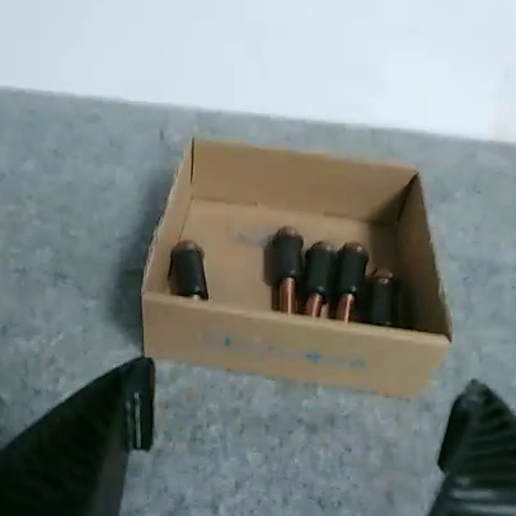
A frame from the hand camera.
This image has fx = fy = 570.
Grasp planning: width of the box @ <291, 348>?
A) 6.3 inches B) 16.6 inches C) 10.2 inches D) 27.0 inches
A)
Please report the distance between the lens and the box @ <291, 348>.
A) 8.4 inches B) 11.8 inches C) 16.5 inches
B)
